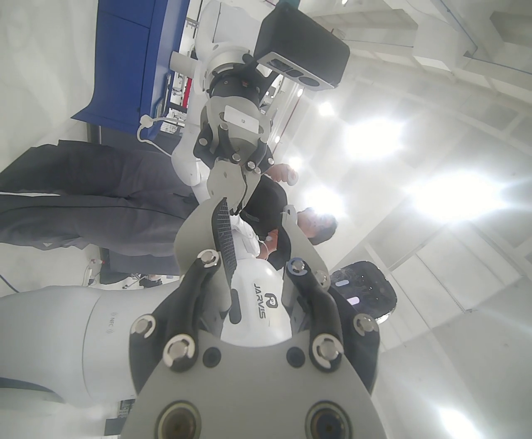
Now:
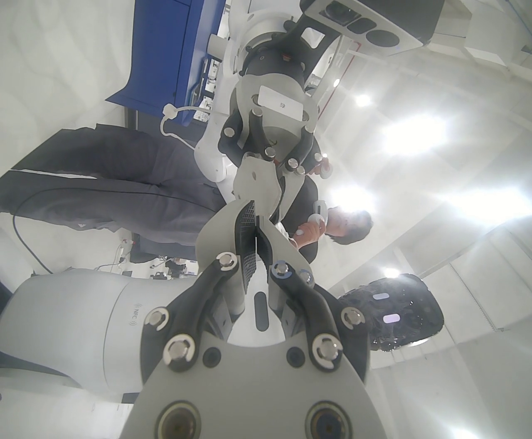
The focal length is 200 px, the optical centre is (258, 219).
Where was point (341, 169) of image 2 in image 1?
[310, 174]
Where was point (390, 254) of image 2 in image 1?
[362, 250]
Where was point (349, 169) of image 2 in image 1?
[318, 173]
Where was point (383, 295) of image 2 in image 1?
[344, 282]
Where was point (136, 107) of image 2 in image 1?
[98, 122]
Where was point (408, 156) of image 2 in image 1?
[369, 158]
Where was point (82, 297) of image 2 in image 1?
[55, 311]
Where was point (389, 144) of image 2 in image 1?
[351, 148]
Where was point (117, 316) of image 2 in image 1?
[93, 326]
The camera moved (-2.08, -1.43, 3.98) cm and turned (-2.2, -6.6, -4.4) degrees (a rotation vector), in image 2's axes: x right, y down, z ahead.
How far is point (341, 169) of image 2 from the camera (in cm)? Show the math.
Same point in image 1: (310, 174)
Lens distortion: small
With the camera's turn undone = (310, 174) rotated by (2.2, 6.6, 4.4) degrees = (340, 169)
Disparity in x = 340 - 341 = -1 px, too small to triangulate
Estimated depth ≈ 679.1 cm
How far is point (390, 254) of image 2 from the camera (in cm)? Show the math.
Same point in image 1: (362, 250)
Lens distortion: small
With the camera's turn undone = (362, 250) rotated by (2.2, 6.6, 4.4) degrees = (390, 253)
Disparity in y = 253 - 254 = -1 px, too small to triangulate
Estimated depth ≈ 517.1 cm
